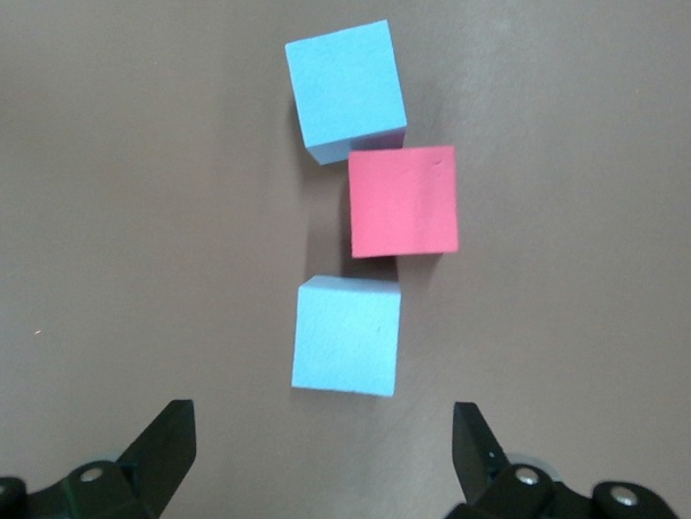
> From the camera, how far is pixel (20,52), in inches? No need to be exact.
13 inches
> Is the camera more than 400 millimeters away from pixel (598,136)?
Nope
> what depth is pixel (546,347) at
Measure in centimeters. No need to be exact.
30 centimeters
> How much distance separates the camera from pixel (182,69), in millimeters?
313 millimeters
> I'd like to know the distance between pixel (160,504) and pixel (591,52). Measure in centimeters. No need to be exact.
34 centimeters
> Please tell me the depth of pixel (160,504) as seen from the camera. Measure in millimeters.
127 millimeters
